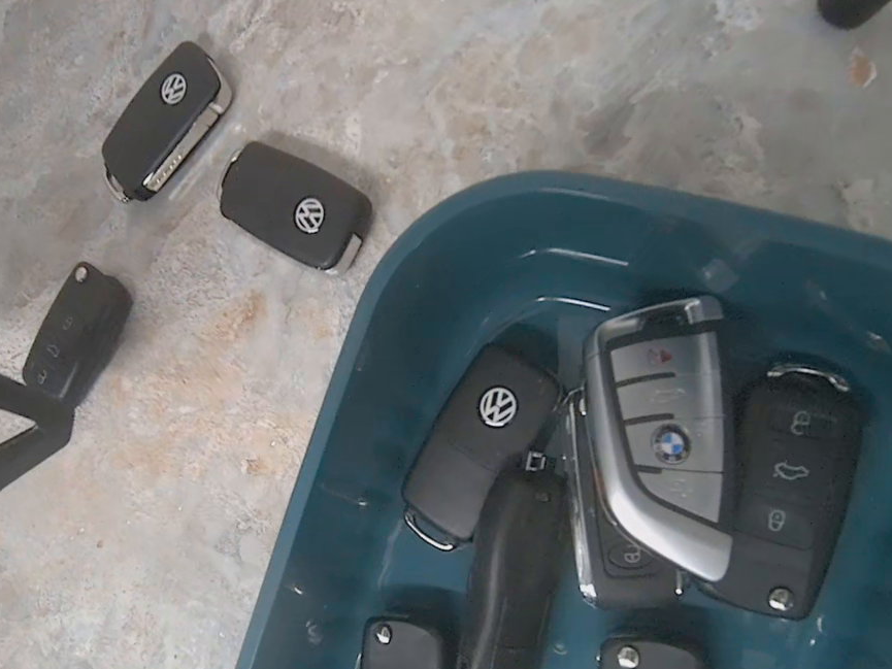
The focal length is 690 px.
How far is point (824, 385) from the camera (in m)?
0.20
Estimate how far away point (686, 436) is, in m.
0.20
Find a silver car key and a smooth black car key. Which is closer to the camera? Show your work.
Silver car key: at (658, 428), depth: about 20.4 cm
Smooth black car key: at (404, 650), depth: about 24.5 cm
Comparison: 20.4 < 24.5
Closer: silver car key
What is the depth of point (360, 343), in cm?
20.8
